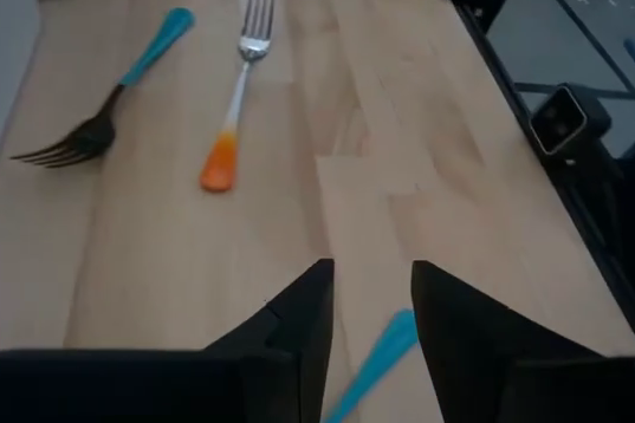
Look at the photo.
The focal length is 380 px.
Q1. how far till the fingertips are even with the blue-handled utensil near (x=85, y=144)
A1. 14.5 cm

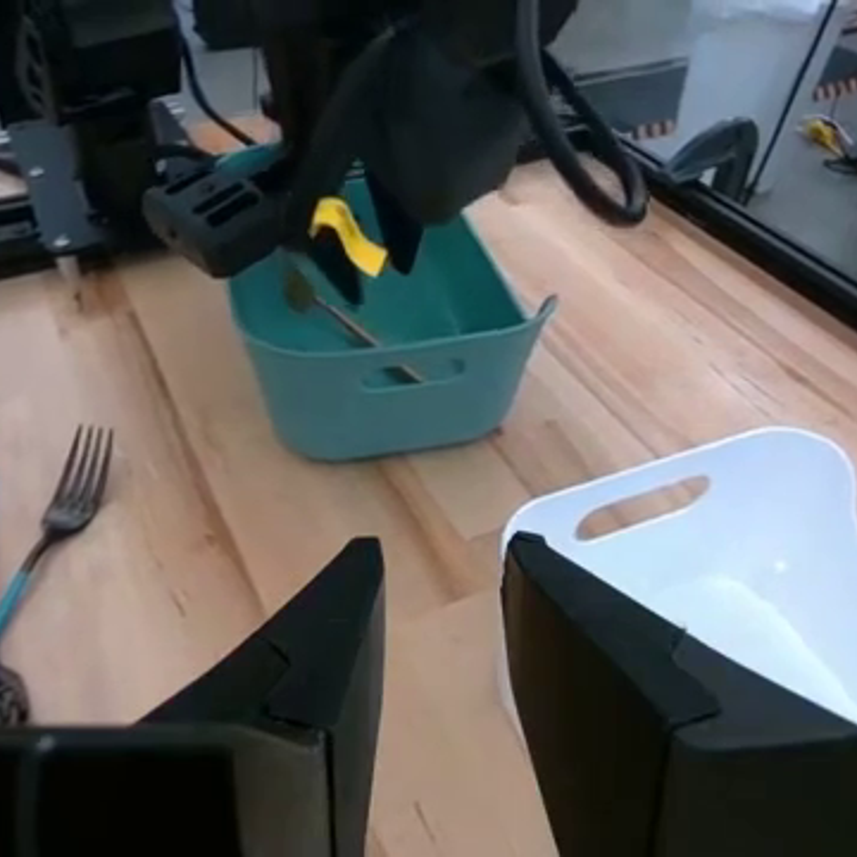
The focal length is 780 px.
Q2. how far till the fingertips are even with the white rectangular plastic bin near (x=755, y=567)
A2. 18.3 cm

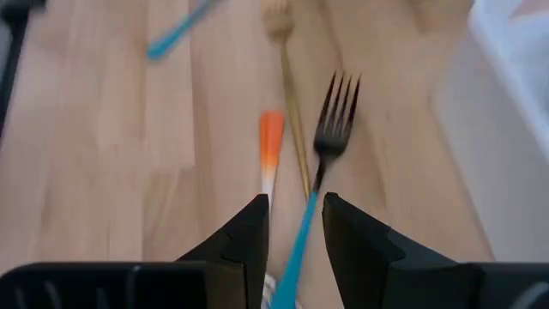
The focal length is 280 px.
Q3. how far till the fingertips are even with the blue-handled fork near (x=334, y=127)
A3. 12.0 cm

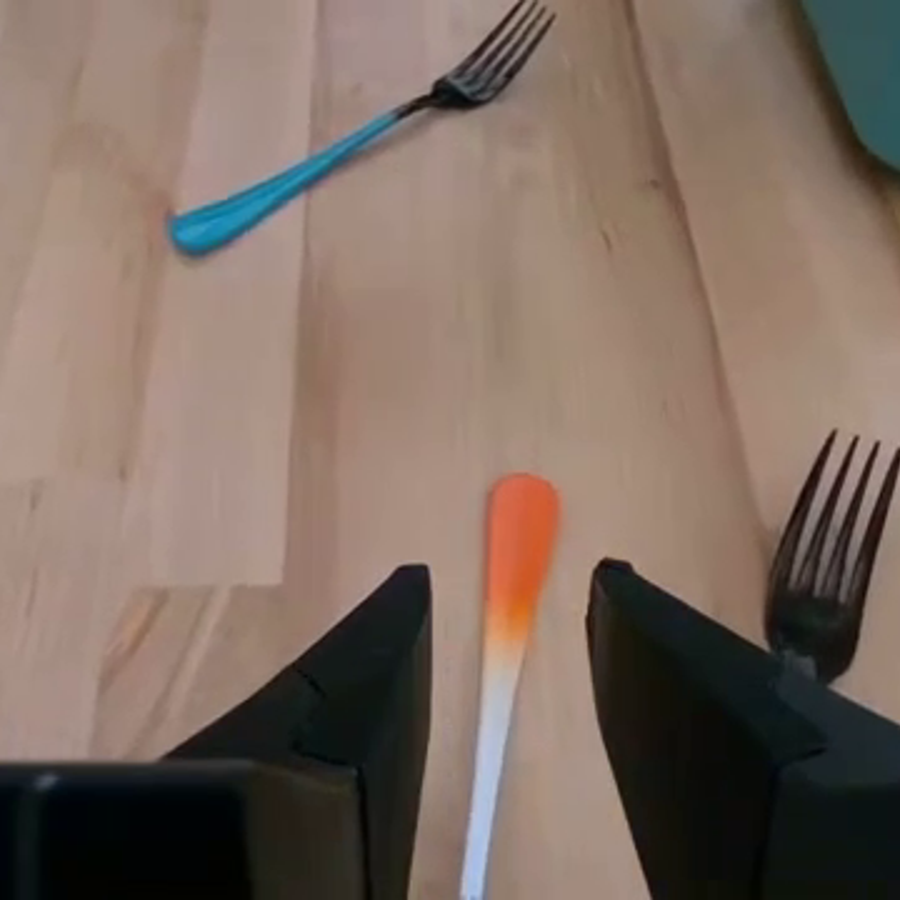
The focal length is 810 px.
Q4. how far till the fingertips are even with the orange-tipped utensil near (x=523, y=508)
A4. 11.8 cm

